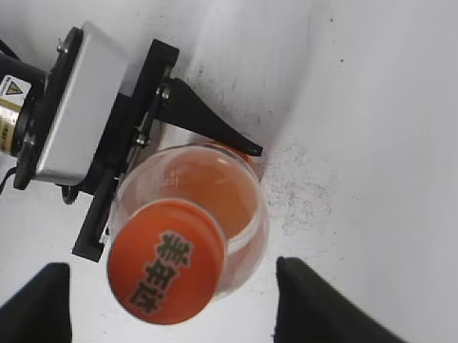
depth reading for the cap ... 0.11 metres
